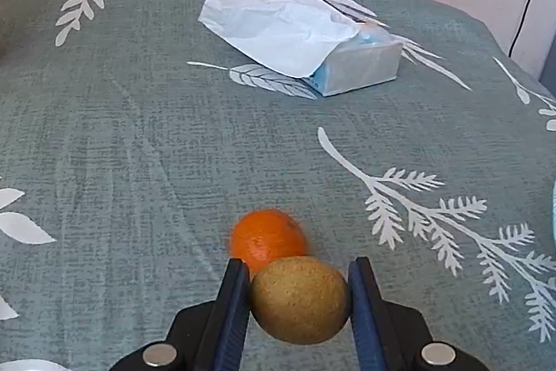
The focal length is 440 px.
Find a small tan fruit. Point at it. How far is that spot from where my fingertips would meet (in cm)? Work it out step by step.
Where the fingertips would meet: pixel (297, 274), depth ≈ 13.1 cm
Small tan fruit: pixel (301, 304), depth ≈ 11.0 cm
Ahead = object depth - fingertip depth = 11.0 - 13.1 = -2.1 cm
Right of the fingertips ≈ 0.1 cm
Down from the fingertips ≈ 0.3 cm
Total distance = √(ahead² + right² + down²) = √((-2.1)² + 0.1² + 0.3²) = 2.1 cm
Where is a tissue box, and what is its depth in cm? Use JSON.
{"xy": [368, 59], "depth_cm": 35.7}
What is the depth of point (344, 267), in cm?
22.9
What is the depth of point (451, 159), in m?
0.322
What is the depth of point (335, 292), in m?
0.114
